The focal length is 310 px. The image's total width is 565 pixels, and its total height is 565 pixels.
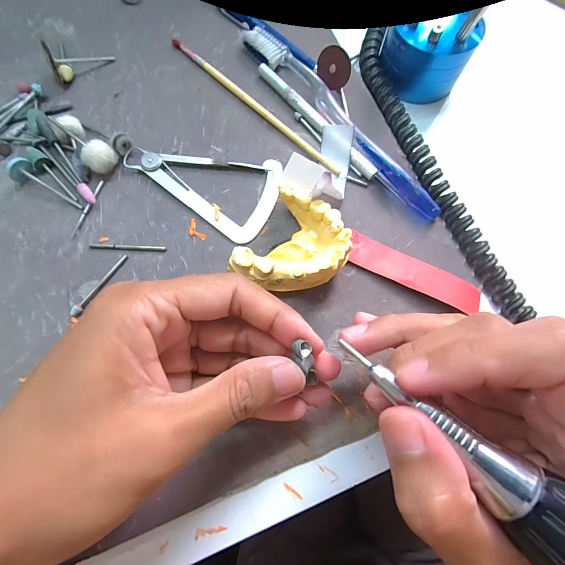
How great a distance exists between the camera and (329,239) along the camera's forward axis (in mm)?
172

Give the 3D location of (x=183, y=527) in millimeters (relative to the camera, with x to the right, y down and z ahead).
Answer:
(-47, 116, 146)

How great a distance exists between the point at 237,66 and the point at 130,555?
0.984ft

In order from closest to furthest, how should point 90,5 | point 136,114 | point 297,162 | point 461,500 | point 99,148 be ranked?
1. point 461,500
2. point 297,162
3. point 99,148
4. point 136,114
5. point 90,5

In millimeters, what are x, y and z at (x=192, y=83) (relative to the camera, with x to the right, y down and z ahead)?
(-65, -144, 223)

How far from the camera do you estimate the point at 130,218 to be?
0.619 ft

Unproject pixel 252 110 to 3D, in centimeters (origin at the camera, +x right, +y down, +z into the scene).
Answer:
(-2.1, -12.0, 21.5)

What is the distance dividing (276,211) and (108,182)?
108 millimetres

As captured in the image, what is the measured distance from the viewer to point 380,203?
0.199m

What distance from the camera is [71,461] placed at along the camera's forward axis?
0.088 m

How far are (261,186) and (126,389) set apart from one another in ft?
0.463

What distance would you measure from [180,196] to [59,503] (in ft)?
0.516

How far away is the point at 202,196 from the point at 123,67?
0.414 ft

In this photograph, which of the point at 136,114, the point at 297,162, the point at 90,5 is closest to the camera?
the point at 297,162

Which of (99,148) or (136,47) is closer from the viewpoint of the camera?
(99,148)

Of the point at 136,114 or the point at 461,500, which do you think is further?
the point at 136,114

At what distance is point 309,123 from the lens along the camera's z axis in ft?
0.692

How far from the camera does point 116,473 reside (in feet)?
0.294

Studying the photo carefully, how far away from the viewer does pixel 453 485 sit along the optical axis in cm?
8.7

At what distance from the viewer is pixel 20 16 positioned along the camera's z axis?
23.6cm

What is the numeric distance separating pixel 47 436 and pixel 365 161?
20.5 centimetres

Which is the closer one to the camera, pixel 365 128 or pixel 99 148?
pixel 99 148

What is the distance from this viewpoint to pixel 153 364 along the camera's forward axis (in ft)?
0.371
